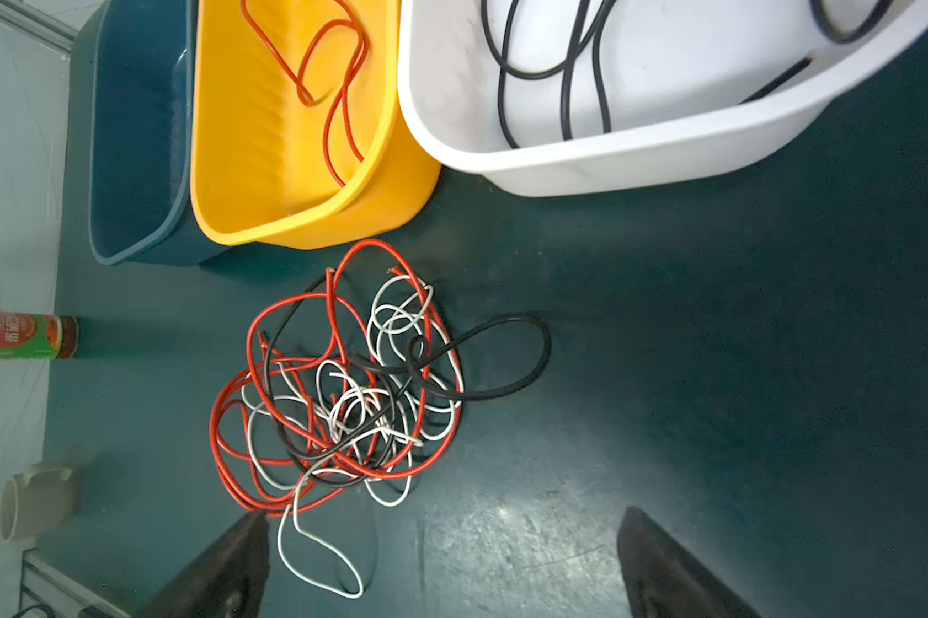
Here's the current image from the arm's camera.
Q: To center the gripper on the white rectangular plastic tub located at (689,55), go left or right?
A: right
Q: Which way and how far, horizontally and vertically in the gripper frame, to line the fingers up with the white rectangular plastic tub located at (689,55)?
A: right by 11.0 cm, up by 11.3 cm
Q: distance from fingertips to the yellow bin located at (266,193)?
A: 25.8 cm
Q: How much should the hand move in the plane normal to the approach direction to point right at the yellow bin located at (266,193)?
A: left by 12.6 cm, up by 4.5 cm
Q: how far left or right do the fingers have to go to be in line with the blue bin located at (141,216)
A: left by 27.9 cm
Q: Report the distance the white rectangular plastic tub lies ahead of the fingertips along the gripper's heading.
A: 13.4 cm
